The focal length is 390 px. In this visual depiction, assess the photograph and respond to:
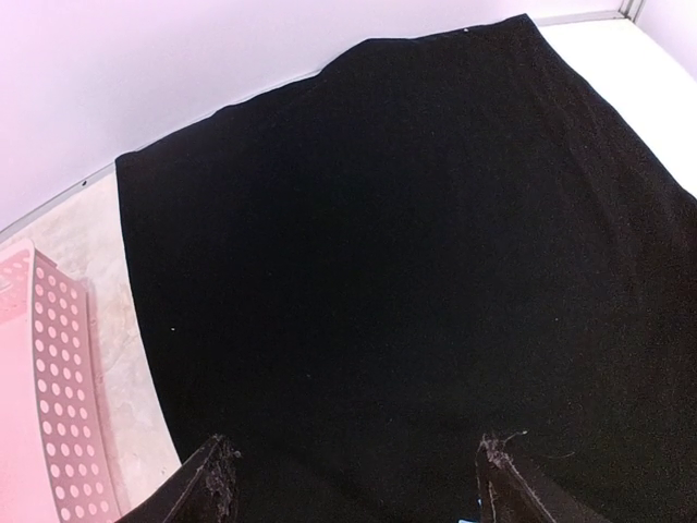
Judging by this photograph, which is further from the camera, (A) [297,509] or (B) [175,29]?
(B) [175,29]

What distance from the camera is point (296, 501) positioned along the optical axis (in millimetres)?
223

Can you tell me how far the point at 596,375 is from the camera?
0.238m

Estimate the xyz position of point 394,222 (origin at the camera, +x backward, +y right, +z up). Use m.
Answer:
(-0.301, 0.036, 0.031)

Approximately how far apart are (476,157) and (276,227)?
0.185 metres

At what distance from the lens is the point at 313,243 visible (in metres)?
0.299

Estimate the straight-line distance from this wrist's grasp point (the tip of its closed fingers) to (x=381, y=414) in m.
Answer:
0.160

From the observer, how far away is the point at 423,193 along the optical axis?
1.017 feet

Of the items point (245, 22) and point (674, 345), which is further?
point (245, 22)

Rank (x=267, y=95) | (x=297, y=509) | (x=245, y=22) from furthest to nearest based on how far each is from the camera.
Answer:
(x=267, y=95)
(x=245, y=22)
(x=297, y=509)

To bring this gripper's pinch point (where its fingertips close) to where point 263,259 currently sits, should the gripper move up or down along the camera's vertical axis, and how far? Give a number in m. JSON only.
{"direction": "up", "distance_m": 0.053}

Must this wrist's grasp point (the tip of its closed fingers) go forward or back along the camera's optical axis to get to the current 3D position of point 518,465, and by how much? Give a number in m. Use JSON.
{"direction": "back", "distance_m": 0.024}

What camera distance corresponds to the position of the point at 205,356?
269 mm

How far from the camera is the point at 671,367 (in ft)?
0.755

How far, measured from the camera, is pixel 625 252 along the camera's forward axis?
273 millimetres

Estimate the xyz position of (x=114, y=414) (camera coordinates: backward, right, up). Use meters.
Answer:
(-0.253, -0.189, -0.122)

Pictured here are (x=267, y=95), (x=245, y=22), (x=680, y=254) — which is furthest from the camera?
(x=267, y=95)

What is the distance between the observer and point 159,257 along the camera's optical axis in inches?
12.06

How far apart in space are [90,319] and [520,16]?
1.979 feet

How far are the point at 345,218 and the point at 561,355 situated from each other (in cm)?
19.8

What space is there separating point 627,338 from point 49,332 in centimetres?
44.4

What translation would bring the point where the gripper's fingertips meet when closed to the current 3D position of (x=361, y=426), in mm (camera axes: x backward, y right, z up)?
(-148, 7, -59)

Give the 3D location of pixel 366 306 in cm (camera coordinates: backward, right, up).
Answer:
(-27.6, 1.2, -3.2)

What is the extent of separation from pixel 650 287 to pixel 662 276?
21 mm

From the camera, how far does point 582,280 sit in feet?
0.880

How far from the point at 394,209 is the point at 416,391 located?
142 millimetres

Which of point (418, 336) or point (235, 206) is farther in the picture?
point (235, 206)
